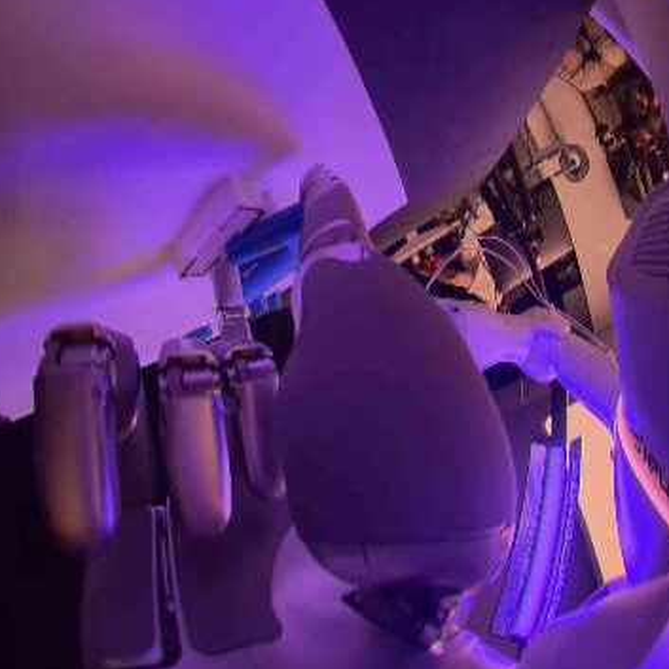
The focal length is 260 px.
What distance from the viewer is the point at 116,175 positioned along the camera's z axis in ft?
0.182

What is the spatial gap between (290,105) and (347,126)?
41mm

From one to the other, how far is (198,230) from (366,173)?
4.86 inches

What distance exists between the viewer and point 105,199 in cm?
5.9

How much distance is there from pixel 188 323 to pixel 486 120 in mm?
357

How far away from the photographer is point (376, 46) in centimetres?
7.3

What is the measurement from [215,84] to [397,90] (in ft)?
0.302

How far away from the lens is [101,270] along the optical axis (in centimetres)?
8.6

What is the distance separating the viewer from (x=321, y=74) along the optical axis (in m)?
0.073

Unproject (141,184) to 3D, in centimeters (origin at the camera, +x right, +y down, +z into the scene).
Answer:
(-6.7, -4.2, 6.6)

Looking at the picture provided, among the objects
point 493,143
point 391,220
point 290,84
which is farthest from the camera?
point 391,220

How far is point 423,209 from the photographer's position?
438 mm

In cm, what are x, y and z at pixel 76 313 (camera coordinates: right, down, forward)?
(-14.5, -0.7, 9.6)

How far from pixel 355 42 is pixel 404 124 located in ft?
0.272

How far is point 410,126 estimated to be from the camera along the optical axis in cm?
14.3

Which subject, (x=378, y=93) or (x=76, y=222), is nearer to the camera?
(x=76, y=222)

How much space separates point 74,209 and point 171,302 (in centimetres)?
13.3

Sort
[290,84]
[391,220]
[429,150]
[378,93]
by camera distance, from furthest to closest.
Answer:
[391,220] > [429,150] > [378,93] > [290,84]

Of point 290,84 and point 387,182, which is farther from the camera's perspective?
point 387,182

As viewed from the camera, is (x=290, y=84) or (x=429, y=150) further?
(x=429, y=150)

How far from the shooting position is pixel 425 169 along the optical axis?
9.50 inches

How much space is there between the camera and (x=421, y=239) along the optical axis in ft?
4.868

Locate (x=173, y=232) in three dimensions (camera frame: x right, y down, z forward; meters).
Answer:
(-0.078, -0.040, 0.103)
